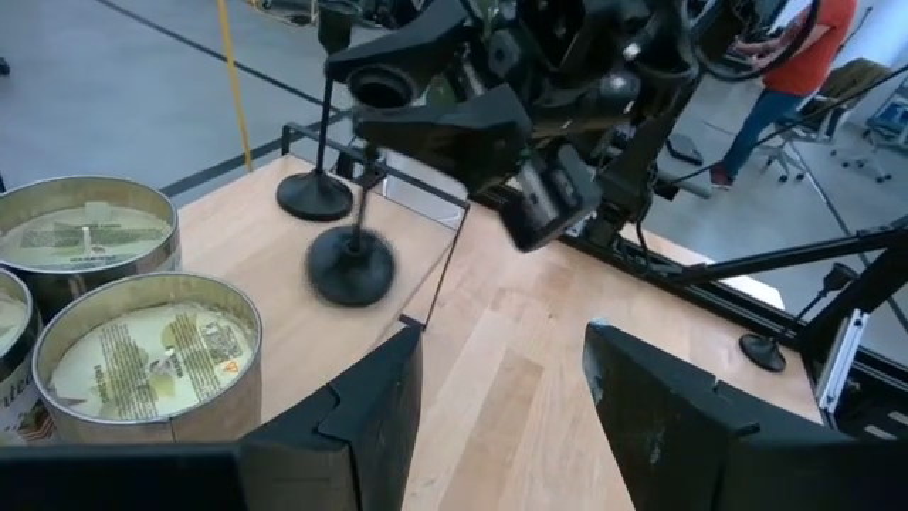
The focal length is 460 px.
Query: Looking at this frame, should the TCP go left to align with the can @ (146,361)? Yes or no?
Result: Yes
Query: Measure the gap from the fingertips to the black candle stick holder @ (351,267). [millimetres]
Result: Approx. 253 mm
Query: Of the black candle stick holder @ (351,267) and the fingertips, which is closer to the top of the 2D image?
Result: The black candle stick holder @ (351,267)
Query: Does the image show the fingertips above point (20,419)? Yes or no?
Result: Yes
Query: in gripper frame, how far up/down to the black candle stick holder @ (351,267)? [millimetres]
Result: Down: 67 mm
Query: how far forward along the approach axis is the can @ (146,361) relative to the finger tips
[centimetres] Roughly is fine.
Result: Approx. 7 cm
